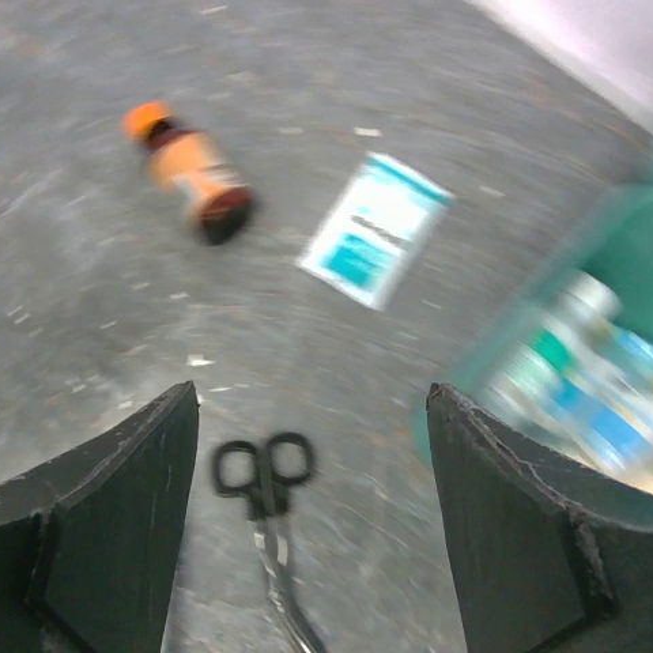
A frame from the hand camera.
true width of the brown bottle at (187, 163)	0.041m
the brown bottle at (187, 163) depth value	0.362m
